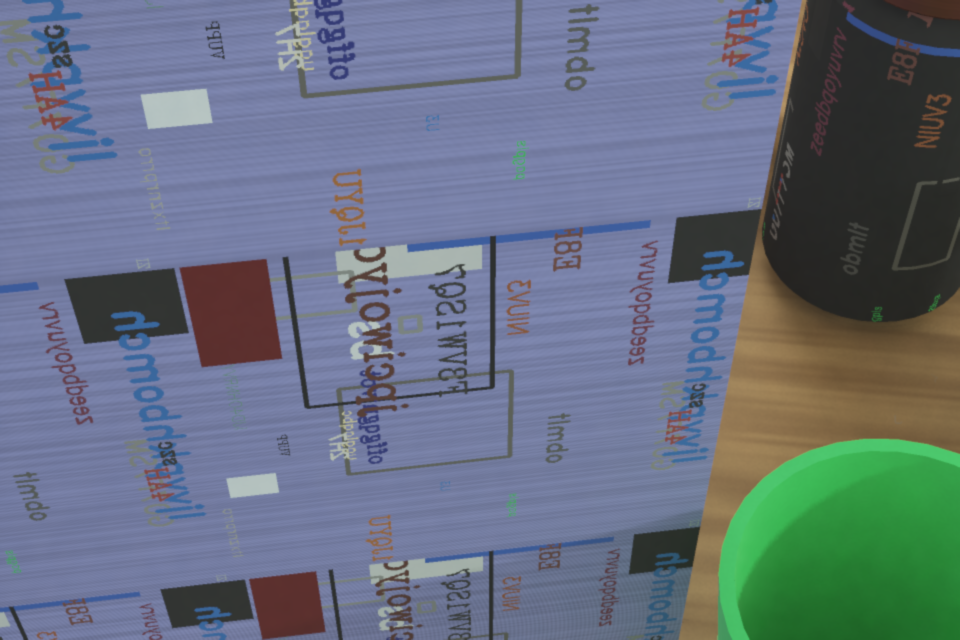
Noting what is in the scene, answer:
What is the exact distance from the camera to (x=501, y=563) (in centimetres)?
33.3

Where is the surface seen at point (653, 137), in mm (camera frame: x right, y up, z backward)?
(26, 27, -243)

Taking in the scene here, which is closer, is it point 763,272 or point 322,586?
point 322,586

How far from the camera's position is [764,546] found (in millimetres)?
340

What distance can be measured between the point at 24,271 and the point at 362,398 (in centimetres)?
6.4

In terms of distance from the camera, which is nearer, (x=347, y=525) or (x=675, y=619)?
(x=347, y=525)

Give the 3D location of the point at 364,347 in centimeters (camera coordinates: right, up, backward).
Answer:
(-1.9, -0.5, -27.3)

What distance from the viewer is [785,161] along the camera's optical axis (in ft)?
1.513

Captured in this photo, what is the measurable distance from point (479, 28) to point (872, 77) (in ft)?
0.699

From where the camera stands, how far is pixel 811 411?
464mm

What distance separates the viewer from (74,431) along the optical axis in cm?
28.0

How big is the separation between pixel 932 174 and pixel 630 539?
0.504 ft

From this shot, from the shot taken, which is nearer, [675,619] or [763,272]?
[675,619]

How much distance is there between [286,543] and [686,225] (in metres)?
0.107

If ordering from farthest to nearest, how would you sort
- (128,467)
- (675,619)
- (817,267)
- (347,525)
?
(817,267) > (675,619) > (347,525) > (128,467)

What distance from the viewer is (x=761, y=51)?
0.232 m

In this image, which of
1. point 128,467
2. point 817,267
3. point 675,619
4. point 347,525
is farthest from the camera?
point 817,267

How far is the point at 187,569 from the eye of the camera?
0.319m

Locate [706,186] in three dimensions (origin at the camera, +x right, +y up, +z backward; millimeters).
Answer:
(35, 20, -253)

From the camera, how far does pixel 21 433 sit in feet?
0.914

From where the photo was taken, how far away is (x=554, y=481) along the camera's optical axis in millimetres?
312

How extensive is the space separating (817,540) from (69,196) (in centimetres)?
18.6

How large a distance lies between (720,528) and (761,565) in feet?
0.318
